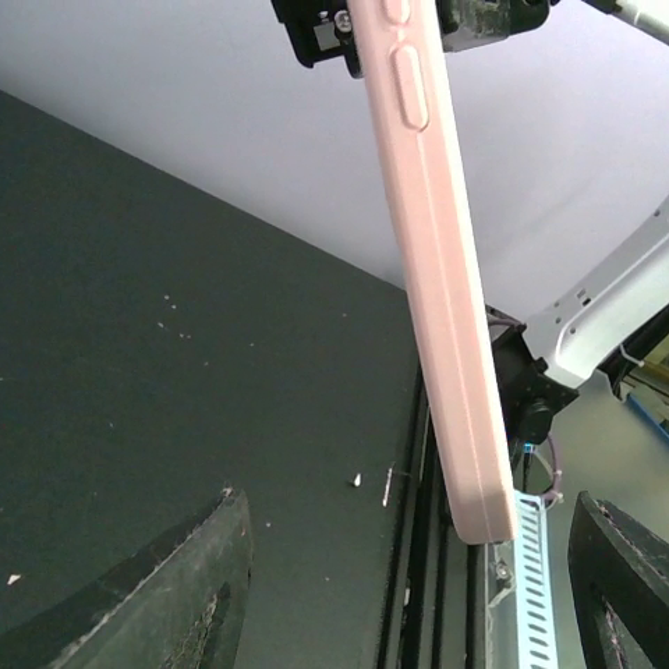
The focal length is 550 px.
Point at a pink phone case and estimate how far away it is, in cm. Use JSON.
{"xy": [396, 31], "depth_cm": 7.7}
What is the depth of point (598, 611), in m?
0.083
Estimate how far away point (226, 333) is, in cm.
54.5
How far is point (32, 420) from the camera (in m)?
0.391
